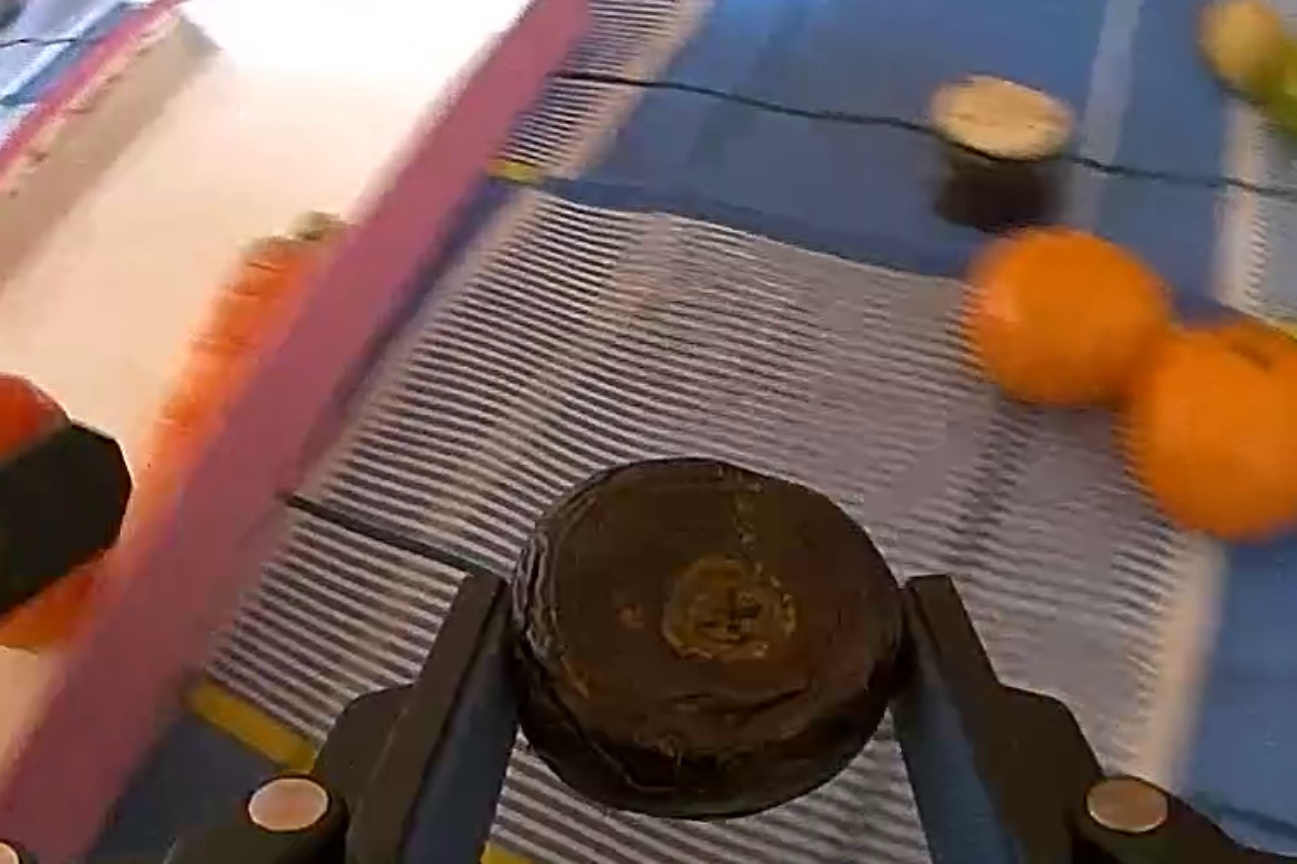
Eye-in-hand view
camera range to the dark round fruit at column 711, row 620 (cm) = 10.4
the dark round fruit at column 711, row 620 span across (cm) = 3.9
